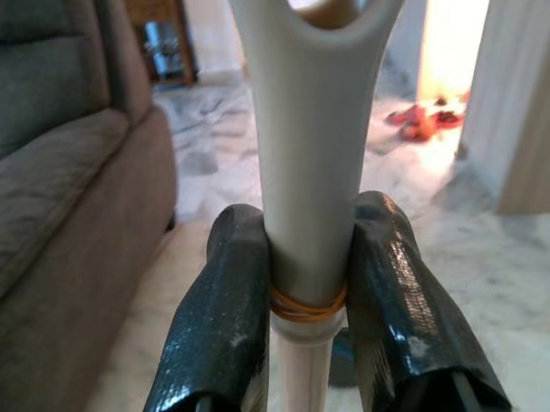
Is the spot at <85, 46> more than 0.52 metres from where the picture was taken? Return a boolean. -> true
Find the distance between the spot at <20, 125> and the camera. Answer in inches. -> 33.2 inches
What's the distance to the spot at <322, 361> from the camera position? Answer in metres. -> 0.111 metres
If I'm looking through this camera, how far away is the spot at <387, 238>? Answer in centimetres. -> 7.5 centimetres
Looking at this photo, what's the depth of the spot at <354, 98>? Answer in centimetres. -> 6.1 centimetres
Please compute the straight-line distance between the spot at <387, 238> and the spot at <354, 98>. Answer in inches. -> 1.2 inches
